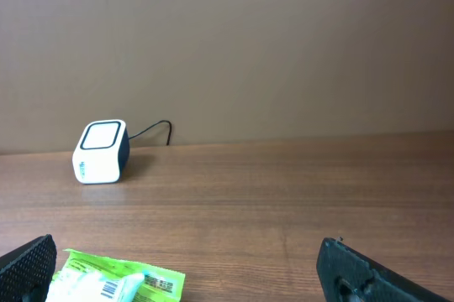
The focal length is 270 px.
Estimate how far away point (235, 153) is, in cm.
56.4
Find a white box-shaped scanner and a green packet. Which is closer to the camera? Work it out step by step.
White box-shaped scanner: pixel (102, 149), depth: about 50.4 cm
Green packet: pixel (160, 289), depth: about 26.5 cm
Depths: 26.5 < 50.4
Closer: green packet
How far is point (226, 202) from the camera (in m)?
0.420
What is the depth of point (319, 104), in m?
0.565
